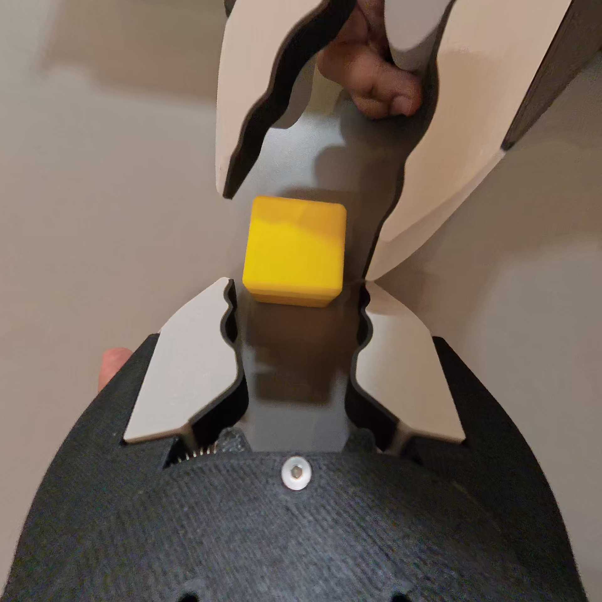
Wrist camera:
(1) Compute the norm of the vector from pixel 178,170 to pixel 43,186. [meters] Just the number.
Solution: 0.078
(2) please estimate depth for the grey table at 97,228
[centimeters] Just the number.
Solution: 14.6
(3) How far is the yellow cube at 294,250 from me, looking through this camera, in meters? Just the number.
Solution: 0.105
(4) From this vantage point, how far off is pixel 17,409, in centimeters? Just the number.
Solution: 12.8
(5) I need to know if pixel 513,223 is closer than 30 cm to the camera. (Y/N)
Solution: Y.
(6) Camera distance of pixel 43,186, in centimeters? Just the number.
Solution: 14.8
